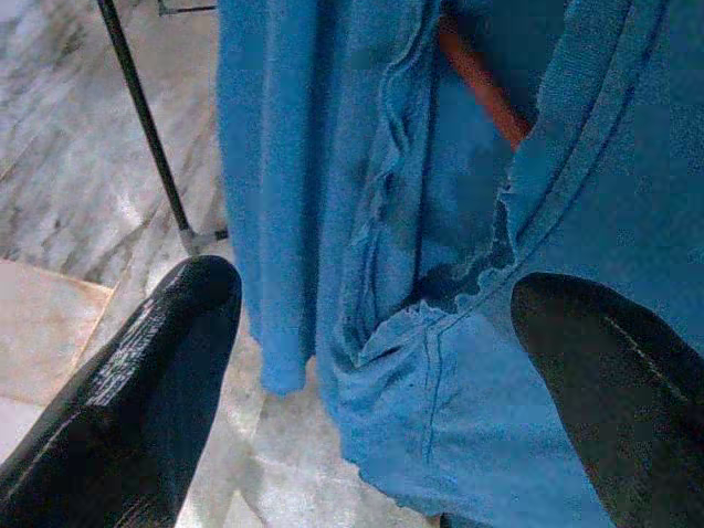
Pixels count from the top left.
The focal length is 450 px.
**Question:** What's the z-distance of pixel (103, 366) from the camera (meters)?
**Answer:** Approx. 0.062 meters

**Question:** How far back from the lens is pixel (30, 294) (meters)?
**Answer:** Approx. 0.706 meters

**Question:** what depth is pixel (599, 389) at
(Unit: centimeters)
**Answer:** Approx. 7.3 centimeters

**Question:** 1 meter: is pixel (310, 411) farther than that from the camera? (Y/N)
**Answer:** N

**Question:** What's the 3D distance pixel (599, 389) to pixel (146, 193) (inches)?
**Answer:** Approx. 33.2 inches

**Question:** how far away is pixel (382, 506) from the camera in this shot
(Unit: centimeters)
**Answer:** Approx. 62.0 centimeters

